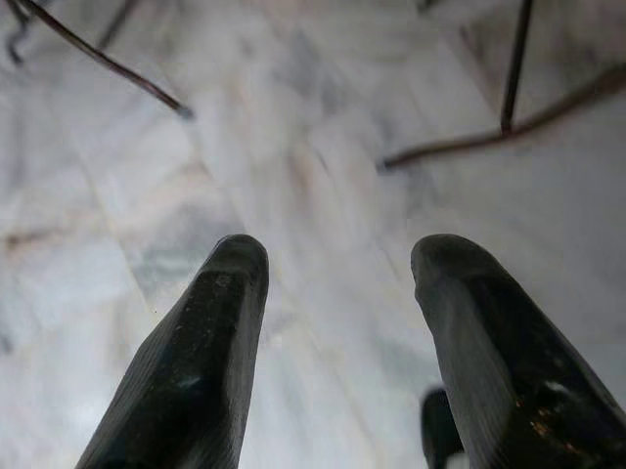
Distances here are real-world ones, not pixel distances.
The straight-line distance between the spot at [510, 199] and the spot at [245, 175] is 21.7 inches.
Measured from the camera, the spot at [580, 195] is 32.6 inches away.
The camera is separated from the spot at [559, 140] by 32.2 inches.
The straight-line distance between the spot at [559, 140] and the spot at [160, 248] is 34.1 inches.
The photo places the spot at [510, 199] at a depth of 31.6 inches.
The spot at [380, 88] is at a depth of 33.9 inches.
The distance between the lens and the spot at [245, 175] is 33.2 inches.
Straight-line distance, the spot at [253, 224] to the spot at [580, 195]: 27.2 inches.
